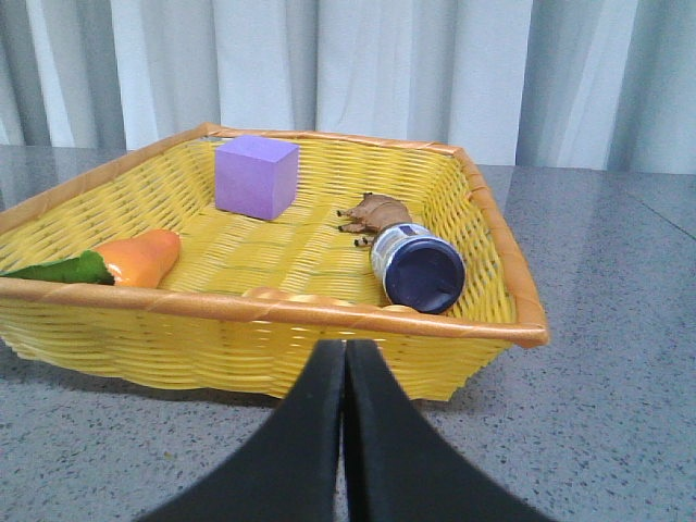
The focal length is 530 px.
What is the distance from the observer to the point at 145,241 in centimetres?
36.0

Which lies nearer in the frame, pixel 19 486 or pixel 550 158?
pixel 19 486

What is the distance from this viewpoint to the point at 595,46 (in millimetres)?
670

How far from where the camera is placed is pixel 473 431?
0.879 ft

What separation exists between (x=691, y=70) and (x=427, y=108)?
0.325 meters

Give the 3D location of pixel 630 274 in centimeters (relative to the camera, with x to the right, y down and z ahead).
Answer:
(23.4, 2.1, 44.2)

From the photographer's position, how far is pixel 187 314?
0.732 feet

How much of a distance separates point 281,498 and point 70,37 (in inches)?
31.53

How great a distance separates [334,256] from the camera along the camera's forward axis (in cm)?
43.5

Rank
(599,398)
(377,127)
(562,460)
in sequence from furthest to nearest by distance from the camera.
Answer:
1. (377,127)
2. (599,398)
3. (562,460)

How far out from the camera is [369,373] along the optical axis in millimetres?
94

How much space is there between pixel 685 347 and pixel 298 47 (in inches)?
22.32

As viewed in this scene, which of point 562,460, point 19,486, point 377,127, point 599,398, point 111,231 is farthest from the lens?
point 377,127

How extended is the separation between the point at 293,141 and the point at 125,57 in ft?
1.009

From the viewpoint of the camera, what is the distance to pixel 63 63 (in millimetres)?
713

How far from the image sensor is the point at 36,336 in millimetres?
253

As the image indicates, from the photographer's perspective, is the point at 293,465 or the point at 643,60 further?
the point at 643,60

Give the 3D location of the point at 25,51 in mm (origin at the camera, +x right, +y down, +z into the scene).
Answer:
(-421, -260, 713)

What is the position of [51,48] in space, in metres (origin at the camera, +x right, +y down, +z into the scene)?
(-0.376, -0.257, 0.694)

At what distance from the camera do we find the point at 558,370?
318 millimetres

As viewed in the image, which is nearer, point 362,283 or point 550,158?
point 362,283

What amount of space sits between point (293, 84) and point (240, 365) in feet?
1.804

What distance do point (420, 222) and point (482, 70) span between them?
29.7cm
